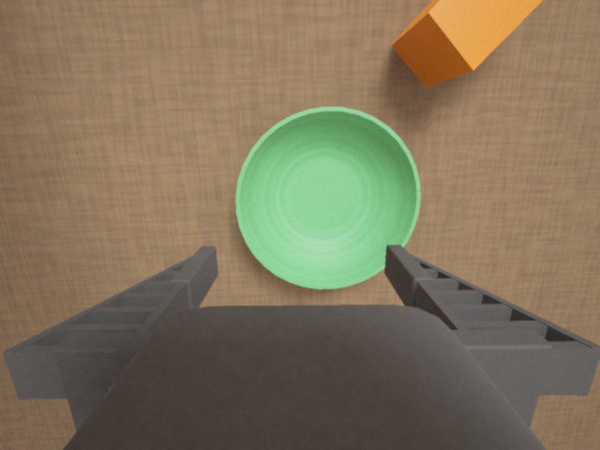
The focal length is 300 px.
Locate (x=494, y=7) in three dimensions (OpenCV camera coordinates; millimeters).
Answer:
(122, -137, 188)

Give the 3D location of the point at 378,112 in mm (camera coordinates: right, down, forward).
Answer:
(70, -101, 267)

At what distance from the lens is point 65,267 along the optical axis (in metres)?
0.292

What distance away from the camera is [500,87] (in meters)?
0.267

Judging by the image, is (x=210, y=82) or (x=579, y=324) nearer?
(x=210, y=82)

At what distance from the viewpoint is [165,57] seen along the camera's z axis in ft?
0.810

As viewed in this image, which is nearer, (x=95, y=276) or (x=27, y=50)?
(x=27, y=50)

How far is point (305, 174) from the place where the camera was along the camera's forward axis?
10.83 inches

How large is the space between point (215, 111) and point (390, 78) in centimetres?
15.5

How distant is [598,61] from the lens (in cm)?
26.5

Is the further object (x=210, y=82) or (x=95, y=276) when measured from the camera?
(x=95, y=276)

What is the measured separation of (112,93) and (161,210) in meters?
0.105

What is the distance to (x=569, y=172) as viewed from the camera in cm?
29.2

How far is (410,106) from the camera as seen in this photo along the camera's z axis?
0.877 ft

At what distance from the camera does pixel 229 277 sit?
304 millimetres

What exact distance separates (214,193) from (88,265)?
14.5 cm

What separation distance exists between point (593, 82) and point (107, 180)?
1.469 feet
